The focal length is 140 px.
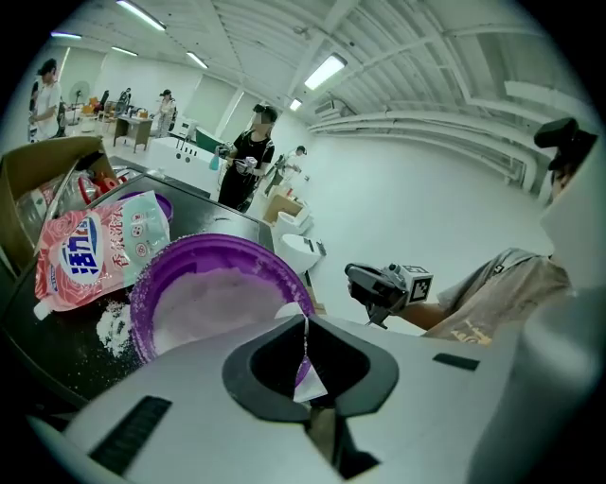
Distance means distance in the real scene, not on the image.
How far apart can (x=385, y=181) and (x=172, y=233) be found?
84.12 inches

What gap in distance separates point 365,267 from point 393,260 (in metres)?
1.27

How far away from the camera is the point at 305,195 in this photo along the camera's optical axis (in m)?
3.31

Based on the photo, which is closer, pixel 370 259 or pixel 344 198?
pixel 370 259

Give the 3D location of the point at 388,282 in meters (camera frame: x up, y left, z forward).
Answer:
(-0.075, -0.169, 0.250)

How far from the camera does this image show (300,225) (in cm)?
254.6

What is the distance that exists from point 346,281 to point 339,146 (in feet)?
10.00

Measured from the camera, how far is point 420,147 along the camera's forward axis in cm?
128.2

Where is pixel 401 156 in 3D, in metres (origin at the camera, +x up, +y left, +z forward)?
(1.180, -1.337, 1.509)

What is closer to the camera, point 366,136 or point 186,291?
point 186,291

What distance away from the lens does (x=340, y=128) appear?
2.54m

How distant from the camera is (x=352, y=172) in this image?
2243 mm

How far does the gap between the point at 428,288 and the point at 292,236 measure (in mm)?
1897

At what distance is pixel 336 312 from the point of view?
5.132 ft

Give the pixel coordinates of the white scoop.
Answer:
[309, 376]

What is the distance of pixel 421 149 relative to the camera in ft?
4.17

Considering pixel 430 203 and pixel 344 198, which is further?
pixel 344 198

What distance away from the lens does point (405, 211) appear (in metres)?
1.33
